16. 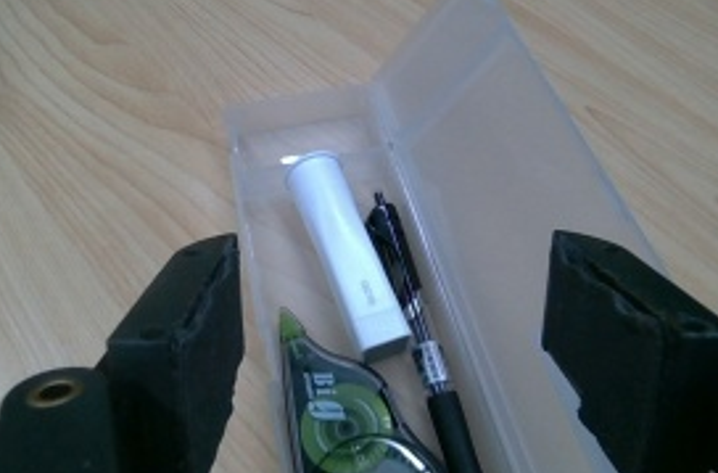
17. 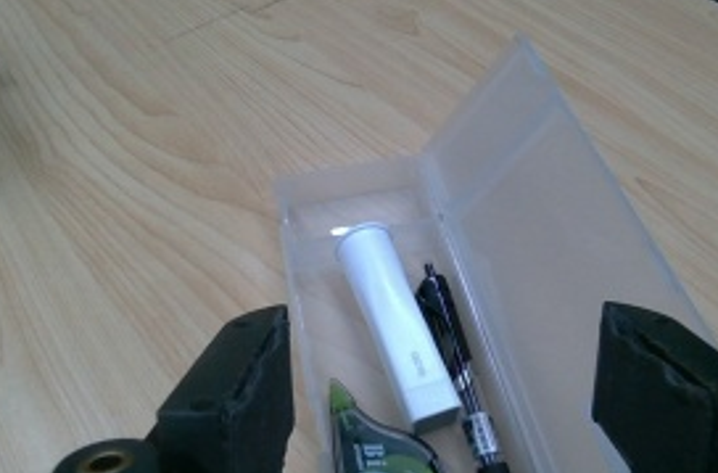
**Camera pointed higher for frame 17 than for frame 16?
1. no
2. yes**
2

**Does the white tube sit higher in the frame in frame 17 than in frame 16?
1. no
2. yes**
1

